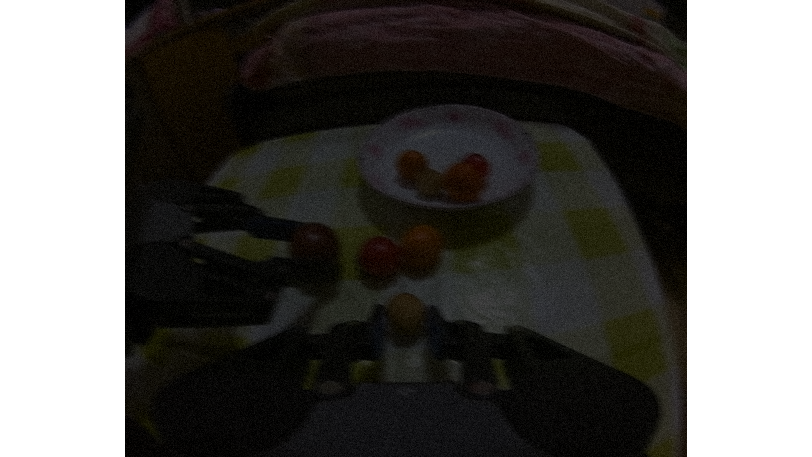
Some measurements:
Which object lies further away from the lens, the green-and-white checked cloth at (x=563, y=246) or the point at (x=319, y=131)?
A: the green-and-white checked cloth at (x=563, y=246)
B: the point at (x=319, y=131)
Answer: B
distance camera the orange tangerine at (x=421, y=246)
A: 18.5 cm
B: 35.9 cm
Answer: A
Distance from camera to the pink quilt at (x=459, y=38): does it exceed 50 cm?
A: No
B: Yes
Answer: A
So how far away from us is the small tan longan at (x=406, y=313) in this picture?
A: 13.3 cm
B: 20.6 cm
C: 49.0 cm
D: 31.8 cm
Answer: A
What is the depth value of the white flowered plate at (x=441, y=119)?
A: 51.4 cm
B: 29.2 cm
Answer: B
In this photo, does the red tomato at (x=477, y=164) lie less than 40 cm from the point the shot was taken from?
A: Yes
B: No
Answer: A
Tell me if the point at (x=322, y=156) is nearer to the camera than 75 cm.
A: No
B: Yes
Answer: B
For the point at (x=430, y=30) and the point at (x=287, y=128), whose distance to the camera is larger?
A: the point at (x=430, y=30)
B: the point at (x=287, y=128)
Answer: B
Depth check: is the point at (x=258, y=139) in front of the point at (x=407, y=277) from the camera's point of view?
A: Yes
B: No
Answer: B
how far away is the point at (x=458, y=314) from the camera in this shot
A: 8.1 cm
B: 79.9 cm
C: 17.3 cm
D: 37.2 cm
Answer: C
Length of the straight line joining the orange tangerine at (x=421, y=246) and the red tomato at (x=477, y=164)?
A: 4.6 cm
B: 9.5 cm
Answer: B
